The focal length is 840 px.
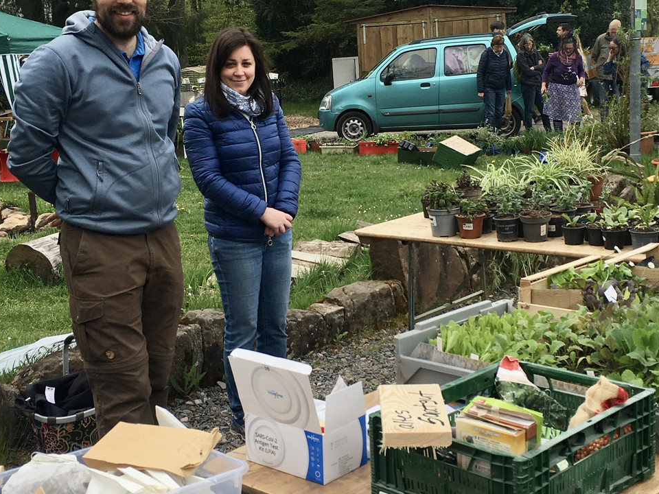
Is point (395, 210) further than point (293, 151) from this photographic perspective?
Yes

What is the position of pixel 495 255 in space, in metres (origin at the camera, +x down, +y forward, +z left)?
(0.06, 6.30, -1.25)

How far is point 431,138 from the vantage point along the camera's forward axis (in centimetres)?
1118

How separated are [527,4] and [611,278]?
21565 mm

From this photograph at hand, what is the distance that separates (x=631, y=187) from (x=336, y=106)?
7.43 meters

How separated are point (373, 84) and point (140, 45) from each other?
1051 cm

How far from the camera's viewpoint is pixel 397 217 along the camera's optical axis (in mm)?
7262

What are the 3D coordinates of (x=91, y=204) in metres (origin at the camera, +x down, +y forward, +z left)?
(-0.13, 2.68, 0.75)

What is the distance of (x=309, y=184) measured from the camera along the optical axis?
9129 mm

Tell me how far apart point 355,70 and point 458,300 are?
17336 mm

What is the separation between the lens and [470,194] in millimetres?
4969

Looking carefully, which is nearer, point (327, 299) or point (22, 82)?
point (22, 82)

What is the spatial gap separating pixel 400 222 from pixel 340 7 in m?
20.8

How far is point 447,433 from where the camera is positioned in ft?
5.59

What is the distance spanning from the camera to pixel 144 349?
285cm

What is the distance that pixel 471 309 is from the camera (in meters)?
2.80

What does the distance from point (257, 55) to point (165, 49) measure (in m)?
0.46

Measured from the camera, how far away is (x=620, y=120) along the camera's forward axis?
938 cm

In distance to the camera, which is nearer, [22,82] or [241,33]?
[22,82]

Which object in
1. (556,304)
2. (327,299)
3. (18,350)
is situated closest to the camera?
(556,304)

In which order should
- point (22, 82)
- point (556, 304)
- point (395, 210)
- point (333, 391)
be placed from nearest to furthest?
point (333, 391) → point (22, 82) → point (556, 304) → point (395, 210)

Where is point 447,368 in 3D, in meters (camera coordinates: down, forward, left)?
(0.34, 2.37, -0.33)

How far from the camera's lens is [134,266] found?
2760mm
